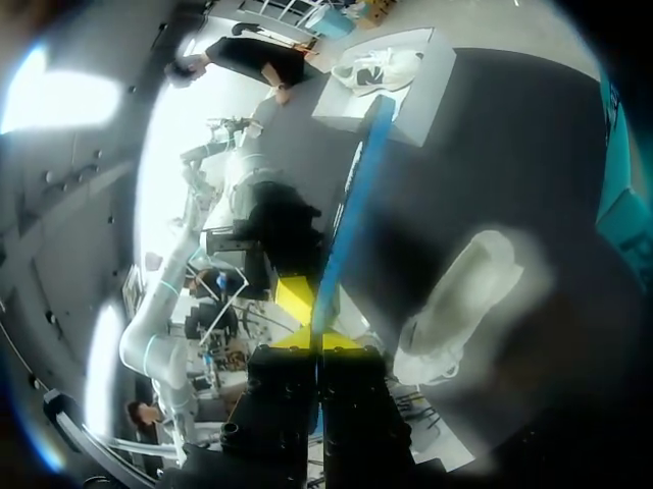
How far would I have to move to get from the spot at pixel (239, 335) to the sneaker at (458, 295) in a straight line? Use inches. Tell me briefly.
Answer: Just about 175.2 in.
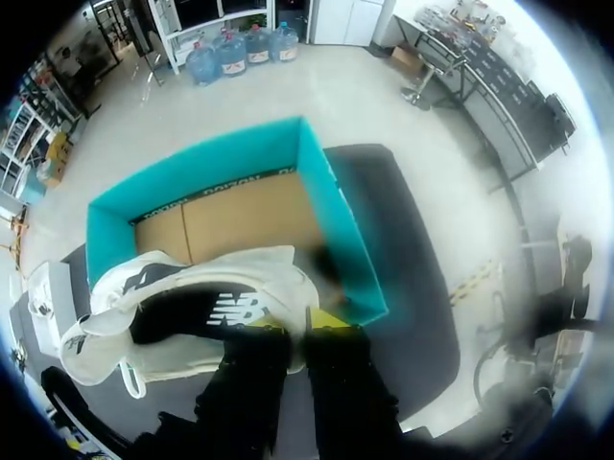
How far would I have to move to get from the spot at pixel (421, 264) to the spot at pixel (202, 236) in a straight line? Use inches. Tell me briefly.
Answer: Just about 17.7 in.
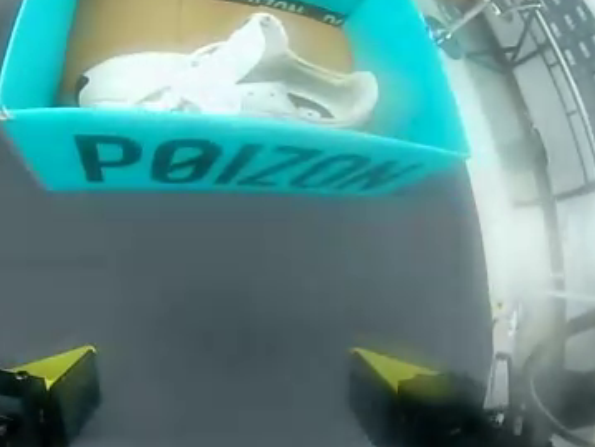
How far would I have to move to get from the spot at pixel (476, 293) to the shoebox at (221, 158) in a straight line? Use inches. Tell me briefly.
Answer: Just about 19.1 in.
